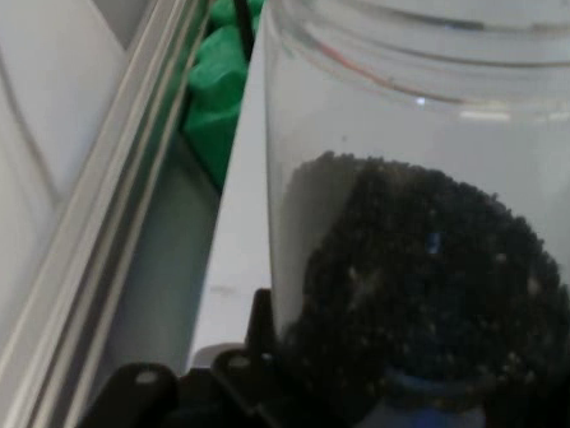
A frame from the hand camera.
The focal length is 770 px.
- Tell me how far it is between the spot at pixel <170, 312> and the spot at pixel <121, 227>. (Unit: inches) Use a full sentence.
- The vector from the spot at pixel <170, 312> to the spot at pixel <121, 227> has a length of 6.8 inches.
- Tell me how far it is between the spot at pixel <245, 51> and the spot at pixel <120, 79>. (Unit: inches) Use a full sentence.
- The vector from the spot at pixel <245, 51> to the spot at pixel <120, 79> has a length of 5.7 inches.
- Tell me how far it is between the spot at pixel <265, 256> and the spot at pixel <68, 153>. (Unit: inches) Use a full sentence.
- The vector from the spot at pixel <265, 256> to the spot at pixel <68, 153> has a length of 12.7 inches.
- Tell me whether the spot at pixel <120, 79> is closer to the camera than the spot at pixel <265, 256>.
- no
- Could you estimate how far the spot at pixel <170, 312> is from the camera? (Unit: inches) Use a full sentence.
- The range from the camera to the spot at pixel <170, 312> is 31.9 inches.
- From where this photo was taken, how far away is the spot at pixel <121, 227>? (Unit: inches) Use a full sentence.
- From where the picture was taken, the spot at pixel <121, 227> is about 26.3 inches away.
